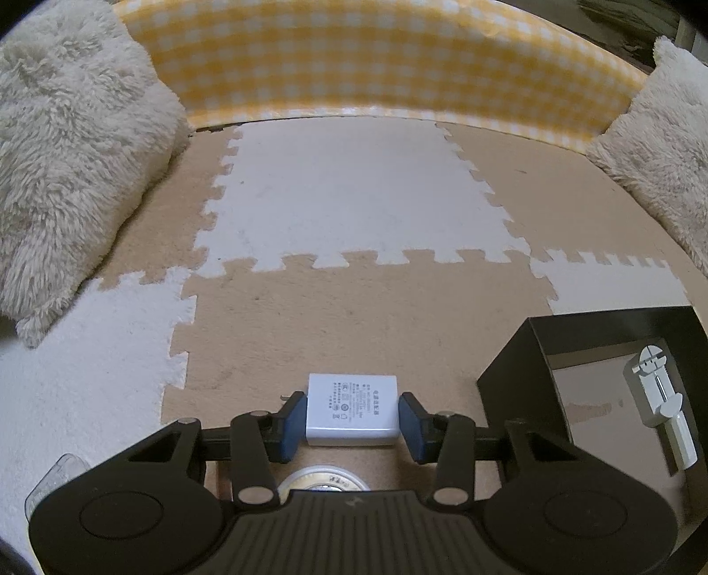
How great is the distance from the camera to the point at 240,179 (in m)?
0.303

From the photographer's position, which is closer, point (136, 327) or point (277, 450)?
point (277, 450)

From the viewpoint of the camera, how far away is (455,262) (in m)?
0.251

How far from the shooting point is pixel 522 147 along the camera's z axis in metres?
0.402

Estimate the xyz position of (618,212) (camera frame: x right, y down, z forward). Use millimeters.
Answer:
(383, -159, 341)

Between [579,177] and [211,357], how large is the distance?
0.530m

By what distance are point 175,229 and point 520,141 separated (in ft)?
1.643

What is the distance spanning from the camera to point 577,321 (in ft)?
0.494

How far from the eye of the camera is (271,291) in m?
0.225

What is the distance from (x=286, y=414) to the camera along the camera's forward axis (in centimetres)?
11.8

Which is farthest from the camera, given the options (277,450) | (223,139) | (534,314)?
(223,139)

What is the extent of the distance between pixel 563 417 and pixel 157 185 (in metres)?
0.405

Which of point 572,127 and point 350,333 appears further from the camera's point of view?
point 572,127

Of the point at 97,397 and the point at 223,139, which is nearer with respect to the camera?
the point at 97,397

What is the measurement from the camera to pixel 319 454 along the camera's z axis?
167 millimetres

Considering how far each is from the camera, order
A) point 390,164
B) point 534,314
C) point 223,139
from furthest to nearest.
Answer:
point 223,139
point 390,164
point 534,314

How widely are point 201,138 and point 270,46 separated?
156 millimetres

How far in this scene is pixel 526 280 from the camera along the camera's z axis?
0.246 m

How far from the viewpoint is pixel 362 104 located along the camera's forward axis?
1.310 feet

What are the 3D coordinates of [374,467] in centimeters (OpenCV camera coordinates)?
(1.1, 7.7, 16.4)

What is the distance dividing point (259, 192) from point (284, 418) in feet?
0.803

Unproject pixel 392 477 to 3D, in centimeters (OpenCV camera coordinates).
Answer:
(2.1, 8.2, 16.2)

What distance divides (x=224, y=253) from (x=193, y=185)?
0.123 meters
